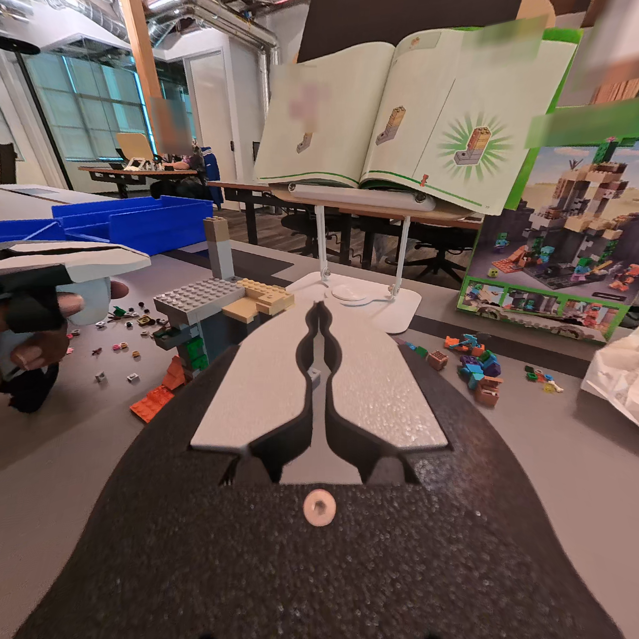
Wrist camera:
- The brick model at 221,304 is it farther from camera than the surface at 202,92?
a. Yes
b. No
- b.
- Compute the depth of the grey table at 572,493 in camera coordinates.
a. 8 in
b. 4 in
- a.
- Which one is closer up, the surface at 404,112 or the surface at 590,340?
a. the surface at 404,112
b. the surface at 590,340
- a.
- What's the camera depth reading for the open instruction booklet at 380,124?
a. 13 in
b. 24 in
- a.
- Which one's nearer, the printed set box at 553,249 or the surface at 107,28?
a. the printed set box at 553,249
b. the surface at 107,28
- a.
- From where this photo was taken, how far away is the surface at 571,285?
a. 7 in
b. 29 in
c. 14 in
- c.
